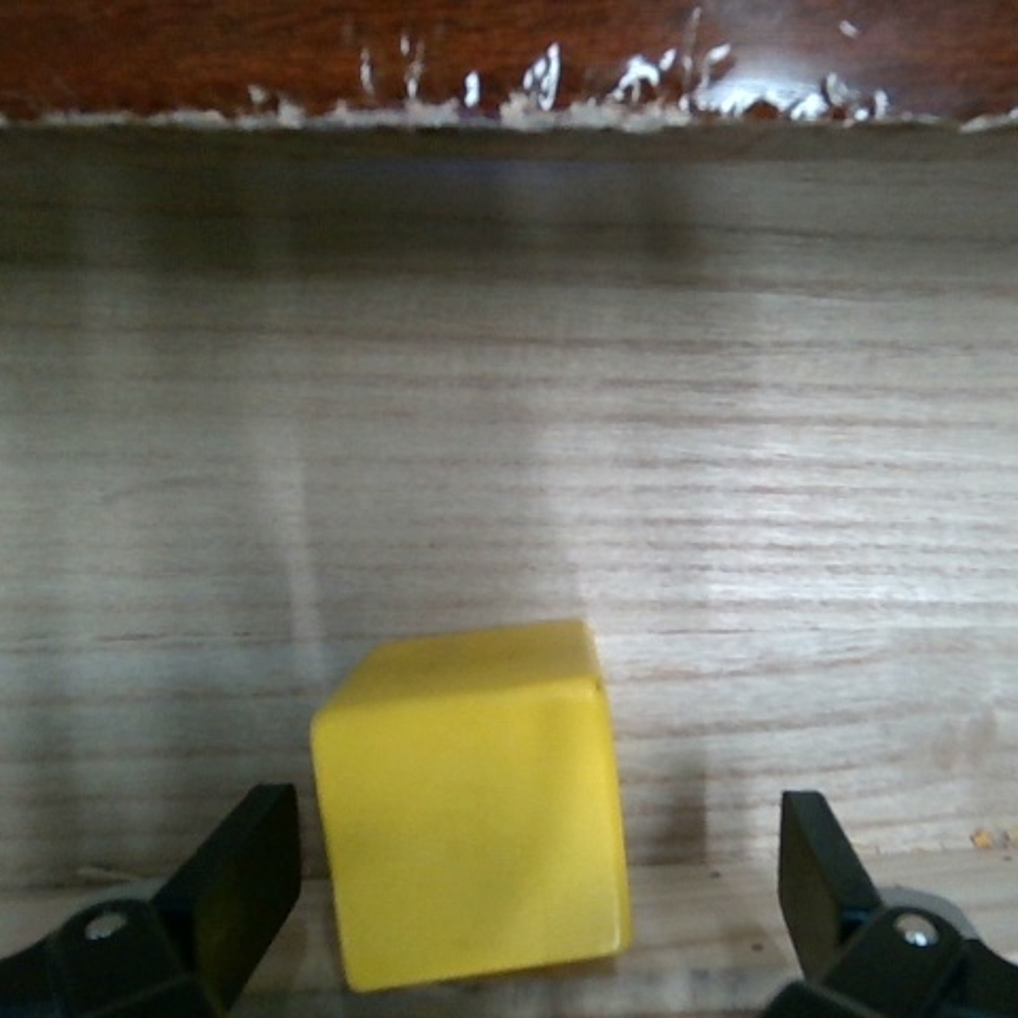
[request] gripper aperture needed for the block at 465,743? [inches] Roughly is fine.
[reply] 2 in
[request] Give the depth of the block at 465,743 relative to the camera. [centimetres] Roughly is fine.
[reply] 14 cm
